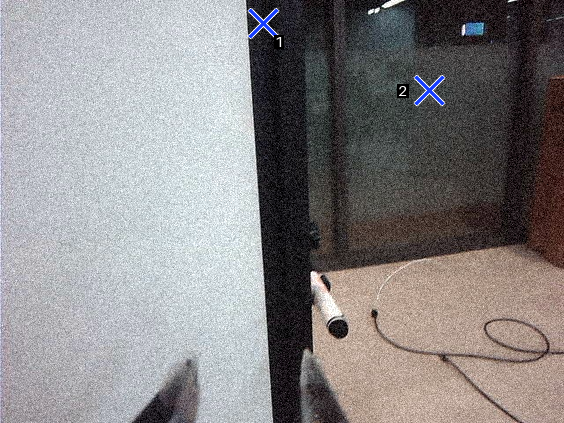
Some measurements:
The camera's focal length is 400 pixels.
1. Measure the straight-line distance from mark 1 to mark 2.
around 198.3 cm
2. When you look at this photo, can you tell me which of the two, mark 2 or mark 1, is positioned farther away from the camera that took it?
mark 2
